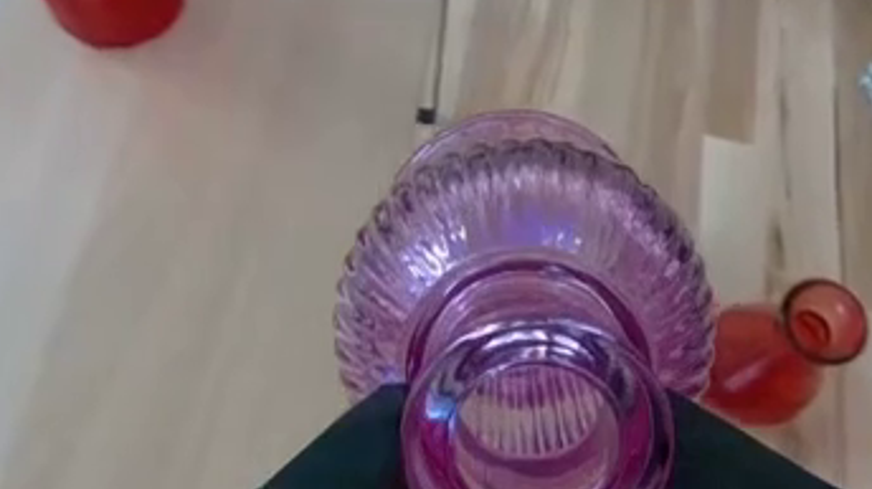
For someone facing the lens head-on, which arm, right or left, would have to reach across their body to touch the red vase located at <797, 338>?
A) left B) right
Answer:
B
Suppose a sound pulse were emitted from the camera. Which would it hit later, the pink vase located at <520, 290> or the red vase located at <797, 338>?
A) the red vase B) the pink vase
Answer:
A
Someone behind the camera has a finger on the red vase located at <797, 338>. Should I tell them to slide it right or left to reach the pink vase located at <520, 290>?
A) left B) right
Answer:
A
If a cord tied at the lens exactly reached the pink vase located at <520, 290>, would it be too short for the red vase located at <797, 338>?
A) no B) yes
Answer:
B
